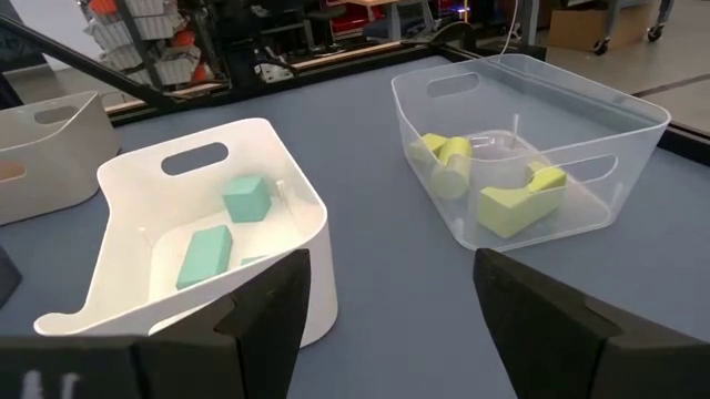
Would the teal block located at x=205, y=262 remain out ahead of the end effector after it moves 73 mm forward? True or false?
True
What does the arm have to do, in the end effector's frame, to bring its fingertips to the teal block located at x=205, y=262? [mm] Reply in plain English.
The gripper should go 119 mm left, 75 mm down and 129 mm forward.
